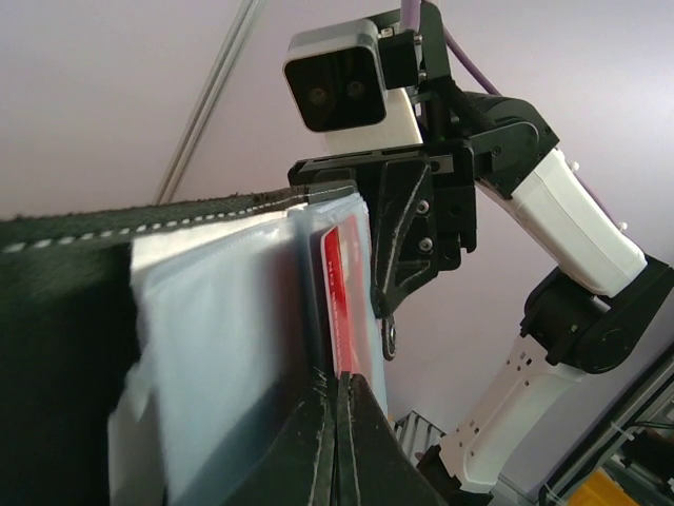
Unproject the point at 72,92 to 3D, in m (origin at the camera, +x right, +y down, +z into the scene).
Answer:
(-0.405, -0.244, 0.632)

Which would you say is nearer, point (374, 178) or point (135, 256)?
point (135, 256)

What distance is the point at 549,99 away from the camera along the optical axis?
27.34 inches

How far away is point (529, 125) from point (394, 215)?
156mm

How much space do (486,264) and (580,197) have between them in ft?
1.494

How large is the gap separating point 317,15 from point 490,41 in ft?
1.097

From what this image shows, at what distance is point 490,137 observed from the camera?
0.270 metres

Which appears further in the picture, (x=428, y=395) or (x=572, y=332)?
(x=428, y=395)

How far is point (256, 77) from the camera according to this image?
85.9cm

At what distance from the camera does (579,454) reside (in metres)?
0.750

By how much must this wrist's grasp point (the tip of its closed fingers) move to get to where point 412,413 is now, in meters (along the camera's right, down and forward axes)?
(0.163, 0.306, 0.758)

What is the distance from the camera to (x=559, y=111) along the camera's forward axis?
693 mm

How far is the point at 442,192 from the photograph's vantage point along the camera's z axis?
0.225 meters

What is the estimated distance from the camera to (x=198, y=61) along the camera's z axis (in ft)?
2.671

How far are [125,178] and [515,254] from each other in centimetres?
77.6

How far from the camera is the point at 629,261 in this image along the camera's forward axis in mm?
373

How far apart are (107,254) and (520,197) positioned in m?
0.316

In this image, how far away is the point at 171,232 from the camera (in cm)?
6.9

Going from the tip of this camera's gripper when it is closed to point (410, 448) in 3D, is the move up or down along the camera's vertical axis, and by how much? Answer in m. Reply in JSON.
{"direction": "down", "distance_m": 0.327}

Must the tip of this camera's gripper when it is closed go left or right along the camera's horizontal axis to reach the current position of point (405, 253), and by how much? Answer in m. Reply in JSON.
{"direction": "right", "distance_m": 0.036}

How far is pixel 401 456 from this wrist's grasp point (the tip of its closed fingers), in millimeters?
38

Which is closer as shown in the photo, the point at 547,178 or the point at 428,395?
the point at 547,178

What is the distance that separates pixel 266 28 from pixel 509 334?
77.5 centimetres

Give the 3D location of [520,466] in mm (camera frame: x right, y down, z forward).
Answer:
(363, 419, 791)

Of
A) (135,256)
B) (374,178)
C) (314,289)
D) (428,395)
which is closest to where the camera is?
(135,256)

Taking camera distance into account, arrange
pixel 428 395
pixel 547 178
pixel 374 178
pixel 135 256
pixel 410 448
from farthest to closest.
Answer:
pixel 428 395 → pixel 410 448 → pixel 547 178 → pixel 374 178 → pixel 135 256

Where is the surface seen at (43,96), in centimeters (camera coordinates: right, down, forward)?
(-42.6, -22.5, 59.9)
